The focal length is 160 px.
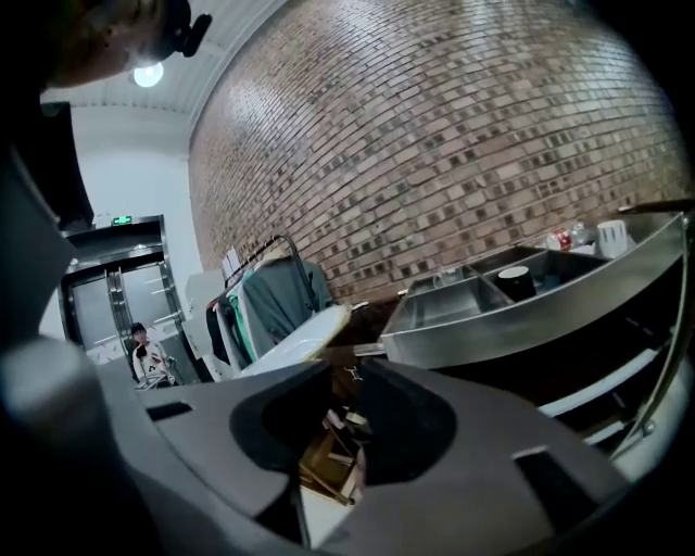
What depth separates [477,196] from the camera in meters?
0.519

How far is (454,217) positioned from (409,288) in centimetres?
35.9

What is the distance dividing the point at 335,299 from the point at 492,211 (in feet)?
2.958

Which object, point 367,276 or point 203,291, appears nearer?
point 367,276

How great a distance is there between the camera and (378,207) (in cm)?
73.5

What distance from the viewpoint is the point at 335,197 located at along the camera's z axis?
2.730ft

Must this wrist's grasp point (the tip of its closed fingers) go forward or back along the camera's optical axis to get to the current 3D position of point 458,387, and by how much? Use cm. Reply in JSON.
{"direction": "back", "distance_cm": 5.1}

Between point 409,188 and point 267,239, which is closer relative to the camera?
point 409,188

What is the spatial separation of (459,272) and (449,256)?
15.9 cm

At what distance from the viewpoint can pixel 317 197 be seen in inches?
34.79

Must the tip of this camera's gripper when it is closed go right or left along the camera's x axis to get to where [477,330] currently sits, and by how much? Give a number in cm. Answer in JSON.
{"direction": "right", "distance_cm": 19.8}

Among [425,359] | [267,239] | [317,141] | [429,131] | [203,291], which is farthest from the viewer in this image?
[203,291]

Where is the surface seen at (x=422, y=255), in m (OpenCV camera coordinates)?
(0.338, -0.090, 0.685)

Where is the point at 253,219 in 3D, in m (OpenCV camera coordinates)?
(-0.795, -0.478, 1.245)

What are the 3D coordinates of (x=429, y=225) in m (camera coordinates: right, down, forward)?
(0.355, -0.218, 0.643)

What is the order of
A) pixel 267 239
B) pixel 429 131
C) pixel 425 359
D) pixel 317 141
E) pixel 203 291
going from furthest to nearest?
1. pixel 203 291
2. pixel 267 239
3. pixel 317 141
4. pixel 429 131
5. pixel 425 359

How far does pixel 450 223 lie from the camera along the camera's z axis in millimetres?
600

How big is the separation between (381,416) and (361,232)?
0.787m

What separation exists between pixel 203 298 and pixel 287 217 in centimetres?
160.7

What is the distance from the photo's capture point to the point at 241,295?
64.5 centimetres

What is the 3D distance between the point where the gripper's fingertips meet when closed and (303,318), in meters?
0.720

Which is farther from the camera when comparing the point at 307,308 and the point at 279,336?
the point at 307,308

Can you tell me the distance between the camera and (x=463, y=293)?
387 mm

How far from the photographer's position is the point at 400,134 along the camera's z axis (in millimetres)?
597

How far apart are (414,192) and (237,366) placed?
1488 mm

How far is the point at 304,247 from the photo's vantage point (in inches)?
39.72

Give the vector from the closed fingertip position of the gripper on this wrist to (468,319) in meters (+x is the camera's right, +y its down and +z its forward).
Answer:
(0.183, 0.011, 0.095)
